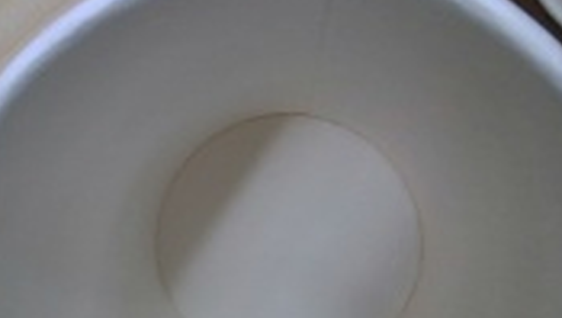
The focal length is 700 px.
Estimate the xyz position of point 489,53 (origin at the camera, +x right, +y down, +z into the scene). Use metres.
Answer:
(0.019, -0.010, 0.071)

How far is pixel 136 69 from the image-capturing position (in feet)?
0.25

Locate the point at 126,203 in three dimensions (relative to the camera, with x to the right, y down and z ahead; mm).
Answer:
(-23, 7, 102)

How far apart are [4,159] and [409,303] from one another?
76 mm

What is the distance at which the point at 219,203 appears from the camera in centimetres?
11.9

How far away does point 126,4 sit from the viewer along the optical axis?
66 mm

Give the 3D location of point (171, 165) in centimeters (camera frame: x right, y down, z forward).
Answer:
(-1.8, 0.1, 11.0)

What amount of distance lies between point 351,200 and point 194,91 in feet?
0.13

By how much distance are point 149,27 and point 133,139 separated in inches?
0.94

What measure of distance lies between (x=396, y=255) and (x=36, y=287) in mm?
62

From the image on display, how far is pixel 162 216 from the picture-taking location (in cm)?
11.8

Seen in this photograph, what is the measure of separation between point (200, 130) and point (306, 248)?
0.03 meters

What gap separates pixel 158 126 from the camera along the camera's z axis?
95 millimetres

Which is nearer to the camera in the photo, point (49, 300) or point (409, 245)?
point (49, 300)

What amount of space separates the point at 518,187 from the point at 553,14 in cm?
13.0

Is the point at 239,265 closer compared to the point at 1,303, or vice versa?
the point at 1,303

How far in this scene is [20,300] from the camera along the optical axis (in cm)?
8.4

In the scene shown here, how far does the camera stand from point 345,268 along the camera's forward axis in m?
0.12

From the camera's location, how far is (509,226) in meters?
0.09

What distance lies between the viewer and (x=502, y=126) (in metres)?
0.08
